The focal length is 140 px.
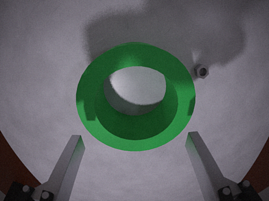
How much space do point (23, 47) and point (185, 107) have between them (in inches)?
8.30

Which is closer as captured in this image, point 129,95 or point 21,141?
point 129,95

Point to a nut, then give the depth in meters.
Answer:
(204,72), 0.154 meters

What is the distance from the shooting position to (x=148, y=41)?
0.14 meters

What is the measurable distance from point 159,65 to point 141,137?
3.04 inches

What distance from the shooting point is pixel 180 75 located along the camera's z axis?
0.359 ft

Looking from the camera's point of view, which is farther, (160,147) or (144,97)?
(160,147)

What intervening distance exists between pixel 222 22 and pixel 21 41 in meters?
0.26

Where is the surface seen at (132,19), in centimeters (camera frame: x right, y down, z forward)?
(-0.2, -8.6, 12.9)

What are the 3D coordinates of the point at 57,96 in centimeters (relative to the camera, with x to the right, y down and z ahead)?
(-10.4, -0.5, 16.7)

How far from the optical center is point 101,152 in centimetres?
21.3

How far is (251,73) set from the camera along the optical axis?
0.16 m

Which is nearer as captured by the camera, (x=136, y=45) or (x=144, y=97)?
(x=136, y=45)

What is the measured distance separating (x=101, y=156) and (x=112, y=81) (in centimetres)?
13.5

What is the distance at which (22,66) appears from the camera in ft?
0.47

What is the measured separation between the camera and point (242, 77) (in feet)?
0.53

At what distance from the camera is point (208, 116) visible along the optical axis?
18.8cm

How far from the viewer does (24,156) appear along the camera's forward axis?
229 mm
